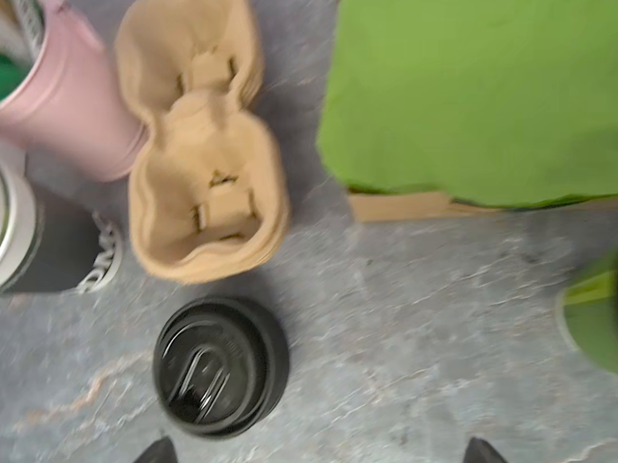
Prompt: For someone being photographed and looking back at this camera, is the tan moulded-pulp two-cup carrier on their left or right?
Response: right

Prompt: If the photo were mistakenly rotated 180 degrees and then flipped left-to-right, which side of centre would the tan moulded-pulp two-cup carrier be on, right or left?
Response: left

